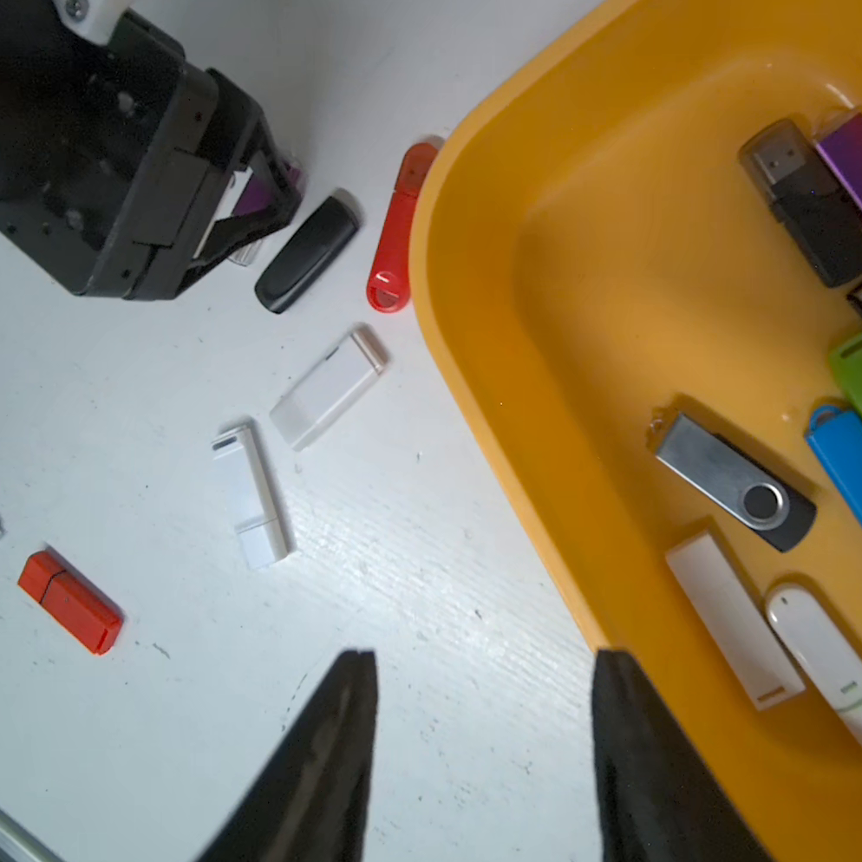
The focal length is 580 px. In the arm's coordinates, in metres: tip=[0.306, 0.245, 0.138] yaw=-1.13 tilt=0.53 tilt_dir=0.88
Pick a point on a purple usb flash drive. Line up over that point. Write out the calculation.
Purple usb flash drive: pixel (852, 146)
Where the gripper would land: (527, 556)
Gap right in the image: about 0.097 m
Gap up in the image: about 0.114 m
Image right, in the arm's axes = (cos(yaw), sin(yaw)) = (cos(-1.13), sin(-1.13)) = (0.427, -0.904)
Image up, in the arm's axes = (-sin(yaw), cos(yaw)) = (0.904, 0.427)
Move = gap right * image right + gap up * image up = 0.097 * (0.427, -0.904) + 0.114 * (0.904, 0.427) = (0.144, -0.039) m
Goal = tip + move = (0.306, 0.245) + (0.144, -0.039) = (0.450, 0.206) m
Length of the move = sqrt(0.144^2 + (-0.039)^2) = 0.149 m
Lined up already (within 0.02 m)? 0.149 >= 0.02, so no
